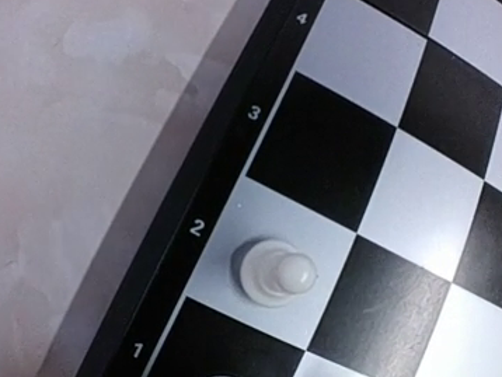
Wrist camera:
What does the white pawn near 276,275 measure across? roughly 1.6cm
